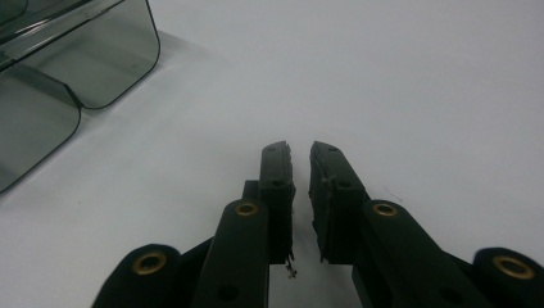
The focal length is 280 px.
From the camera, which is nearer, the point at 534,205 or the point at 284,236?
the point at 284,236

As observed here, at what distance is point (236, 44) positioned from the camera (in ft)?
0.635

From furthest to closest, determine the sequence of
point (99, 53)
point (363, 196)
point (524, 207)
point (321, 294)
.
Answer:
point (99, 53) → point (524, 207) → point (321, 294) → point (363, 196)

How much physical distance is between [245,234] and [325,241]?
0.094ft

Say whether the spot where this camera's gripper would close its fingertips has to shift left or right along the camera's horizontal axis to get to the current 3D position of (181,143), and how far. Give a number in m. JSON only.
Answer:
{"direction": "left", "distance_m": 0.054}

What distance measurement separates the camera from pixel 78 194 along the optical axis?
12.3 centimetres

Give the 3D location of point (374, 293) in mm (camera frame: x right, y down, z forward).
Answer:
(24, 33, 66)

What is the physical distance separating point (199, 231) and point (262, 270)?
70 millimetres

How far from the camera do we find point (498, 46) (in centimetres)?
20.7

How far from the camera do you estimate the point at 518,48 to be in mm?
207

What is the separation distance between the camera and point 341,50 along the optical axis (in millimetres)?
195

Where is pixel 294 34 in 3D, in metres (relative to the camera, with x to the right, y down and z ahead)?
(0.017, -0.088, 0.204)

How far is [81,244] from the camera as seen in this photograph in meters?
0.111

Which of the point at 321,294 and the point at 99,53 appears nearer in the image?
the point at 321,294

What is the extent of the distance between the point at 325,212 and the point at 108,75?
0.510ft

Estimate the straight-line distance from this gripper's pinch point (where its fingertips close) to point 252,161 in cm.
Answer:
3.1

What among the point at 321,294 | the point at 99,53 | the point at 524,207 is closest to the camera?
the point at 321,294

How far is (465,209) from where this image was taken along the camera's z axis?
0.128 metres

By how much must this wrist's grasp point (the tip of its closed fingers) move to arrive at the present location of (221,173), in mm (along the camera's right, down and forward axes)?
(-33, 3, 20)

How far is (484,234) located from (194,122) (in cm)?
14.7

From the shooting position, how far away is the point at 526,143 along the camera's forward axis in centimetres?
15.3

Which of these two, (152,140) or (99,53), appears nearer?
(152,140)

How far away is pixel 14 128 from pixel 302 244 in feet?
0.502

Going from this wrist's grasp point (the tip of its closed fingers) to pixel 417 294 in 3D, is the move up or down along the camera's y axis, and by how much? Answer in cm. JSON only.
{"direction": "down", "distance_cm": 1.7}

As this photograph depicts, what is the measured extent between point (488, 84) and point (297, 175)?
0.494 ft

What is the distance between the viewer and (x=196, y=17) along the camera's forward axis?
0.696 feet

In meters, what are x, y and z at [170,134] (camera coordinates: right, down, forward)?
(-0.052, -0.010, 0.143)
